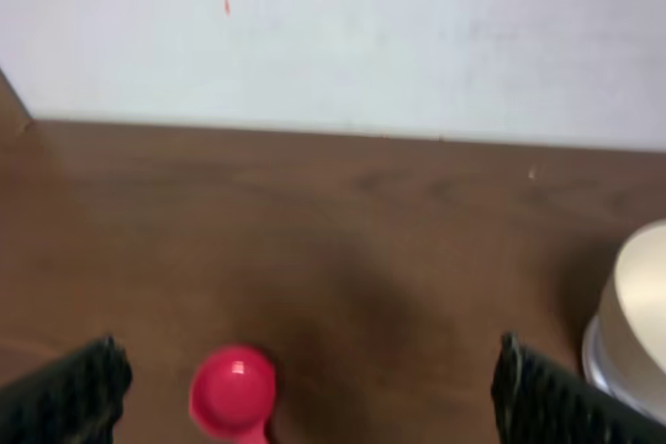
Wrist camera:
how far from the scoop located at column 232, row 389 are the gripper tips right now
Answer: 25.5 centimetres
